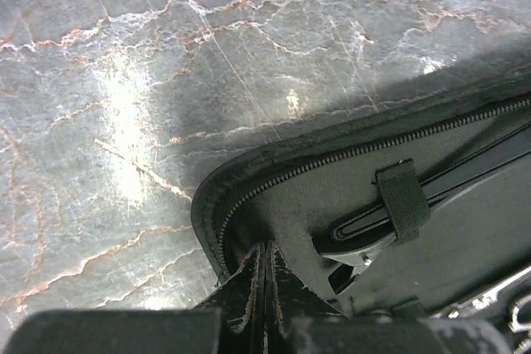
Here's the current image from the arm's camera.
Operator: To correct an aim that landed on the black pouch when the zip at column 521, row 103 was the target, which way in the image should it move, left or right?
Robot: right
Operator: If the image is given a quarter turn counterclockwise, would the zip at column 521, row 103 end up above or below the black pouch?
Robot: above
